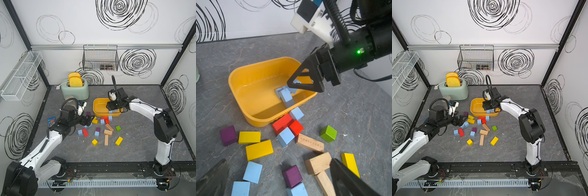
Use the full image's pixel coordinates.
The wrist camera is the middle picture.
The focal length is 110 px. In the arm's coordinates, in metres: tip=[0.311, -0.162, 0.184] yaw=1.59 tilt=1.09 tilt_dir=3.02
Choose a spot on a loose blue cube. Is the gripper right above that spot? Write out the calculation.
Loose blue cube: at (253, 172)
Where the gripper would land: (258, 171)
Gap right in the picture ≈ -0.011 m
Gap up in the picture ≈ -0.002 m
Picture right, in the arm's axes = (cos(yaw), sin(yaw)) = (cos(1.59), sin(1.59)) = (-0.019, 1.000)
Picture up, in the arm's axes = (-sin(yaw), cos(yaw)) = (-1.000, -0.019)
Move = gap right × picture right + gap up × picture up = -0.011 × (-0.019, 1.000) + (-0.002) × (-1.000, -0.019) = (0.002, -0.011) m
New position = tip + move = (0.311, -0.162) + (0.002, -0.011) = (0.313, -0.173) m
Distance to move = √(0.002² + (-0.011)²) = 0.011 m
Lined up (within 0.02 m)? 0.011 < 0.02, so yes
